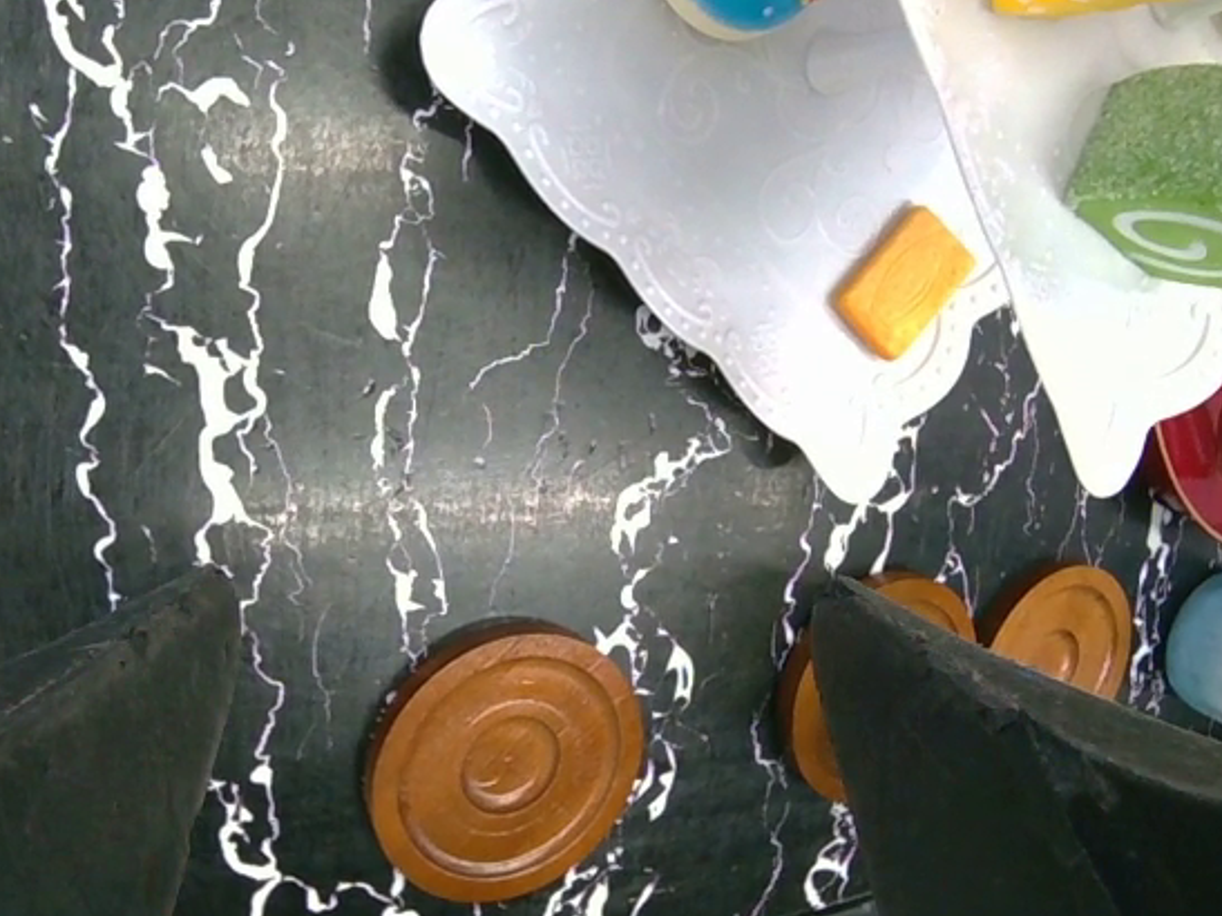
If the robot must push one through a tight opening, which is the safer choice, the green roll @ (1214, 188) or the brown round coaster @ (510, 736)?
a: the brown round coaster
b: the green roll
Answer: b
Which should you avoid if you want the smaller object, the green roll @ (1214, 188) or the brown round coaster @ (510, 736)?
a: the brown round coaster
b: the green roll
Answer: a
